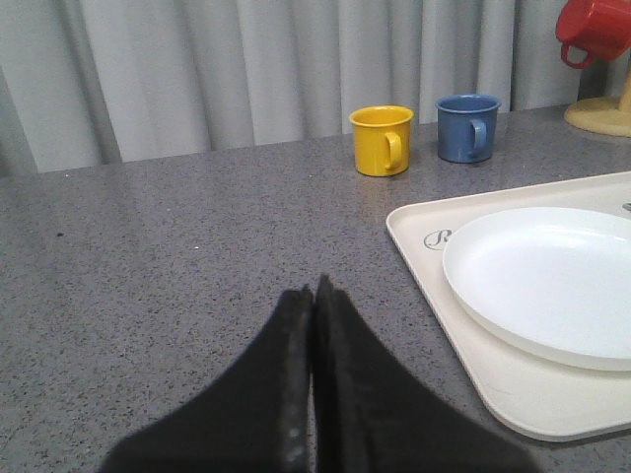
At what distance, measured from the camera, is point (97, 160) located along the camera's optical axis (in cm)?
73.3

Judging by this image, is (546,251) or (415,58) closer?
(546,251)

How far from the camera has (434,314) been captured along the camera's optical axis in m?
0.36

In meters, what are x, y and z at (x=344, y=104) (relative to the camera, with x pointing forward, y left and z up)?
(0.741, -0.043, 0.168)

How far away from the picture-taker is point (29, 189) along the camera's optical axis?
0.67 meters

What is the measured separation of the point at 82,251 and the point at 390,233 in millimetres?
314

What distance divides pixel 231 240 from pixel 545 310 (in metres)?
0.29

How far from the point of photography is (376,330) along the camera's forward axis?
35.4 cm

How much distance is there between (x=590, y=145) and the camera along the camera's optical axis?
62.4cm

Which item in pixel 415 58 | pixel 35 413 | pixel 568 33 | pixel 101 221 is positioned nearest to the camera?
pixel 35 413

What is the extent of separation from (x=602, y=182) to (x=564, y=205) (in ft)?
0.20

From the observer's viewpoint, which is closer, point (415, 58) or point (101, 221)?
point (101, 221)

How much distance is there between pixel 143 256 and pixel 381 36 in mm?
464

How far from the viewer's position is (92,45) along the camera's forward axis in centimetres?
65.8

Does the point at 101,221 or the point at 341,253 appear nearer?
the point at 341,253

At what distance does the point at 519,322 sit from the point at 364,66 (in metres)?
0.48

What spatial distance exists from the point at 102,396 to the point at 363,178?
0.38m

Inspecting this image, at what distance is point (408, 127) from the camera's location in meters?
0.58

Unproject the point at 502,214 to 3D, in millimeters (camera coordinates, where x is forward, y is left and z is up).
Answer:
(444, -170, 0)

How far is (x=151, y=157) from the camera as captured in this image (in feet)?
2.40

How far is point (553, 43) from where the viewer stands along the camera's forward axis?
0.73 metres

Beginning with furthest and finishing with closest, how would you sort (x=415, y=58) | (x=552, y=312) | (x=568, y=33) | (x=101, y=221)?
(x=415, y=58)
(x=568, y=33)
(x=101, y=221)
(x=552, y=312)

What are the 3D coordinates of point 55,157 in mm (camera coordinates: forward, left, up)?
(716, 383, 84)
